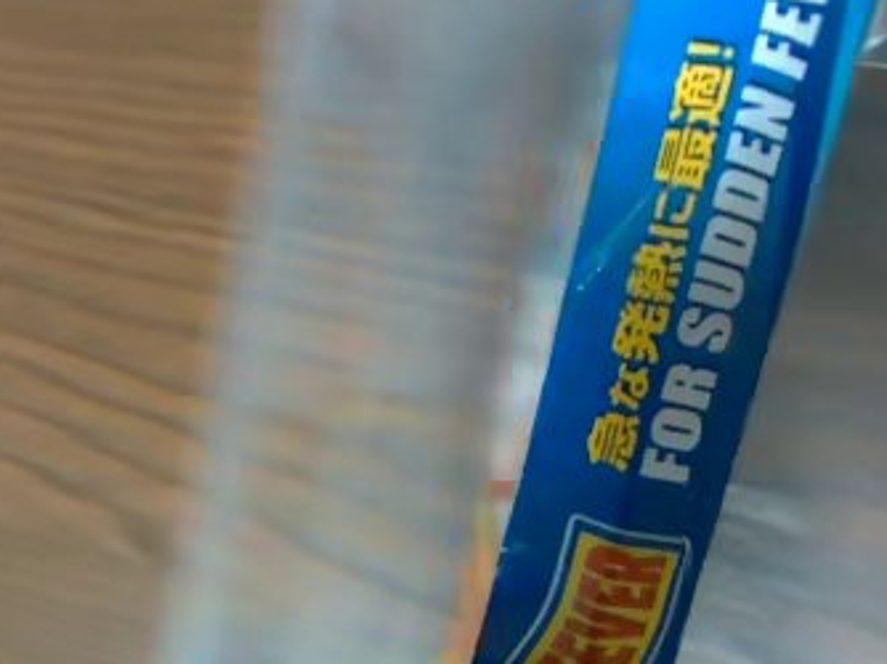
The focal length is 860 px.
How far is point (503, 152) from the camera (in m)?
0.198
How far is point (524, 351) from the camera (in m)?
0.198
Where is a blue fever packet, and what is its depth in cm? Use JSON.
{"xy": [742, 46], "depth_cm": 8.3}
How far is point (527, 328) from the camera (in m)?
0.198
